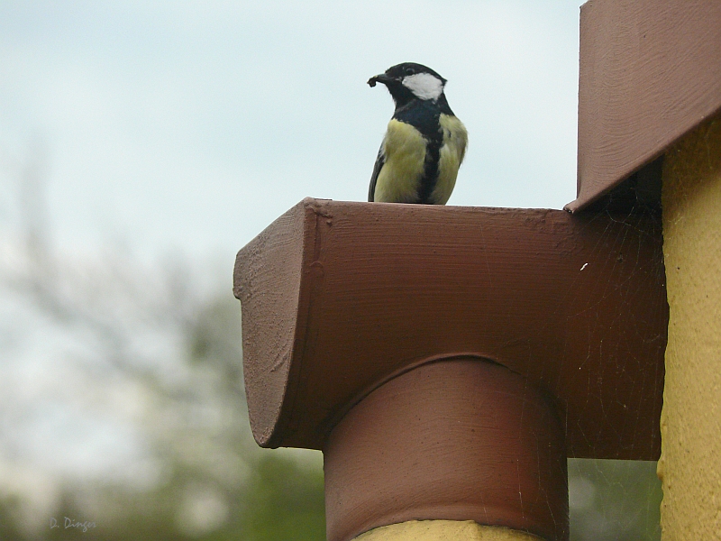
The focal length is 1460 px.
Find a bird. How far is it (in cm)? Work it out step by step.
Position in the image: (416, 140)
Edge pixels: (416, 201), (418, 64)
Span in pixels = √((418 − 416)² + (201 − 64)²) = 137 px
Actual span ≈ 6.3 cm
Distance from the camera = focal length × actual span / span in pixels = 1460 × 6.3 / 137 = 67.1 cm
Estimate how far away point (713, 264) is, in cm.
40.5
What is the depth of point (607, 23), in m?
0.442
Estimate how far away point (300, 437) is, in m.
0.459
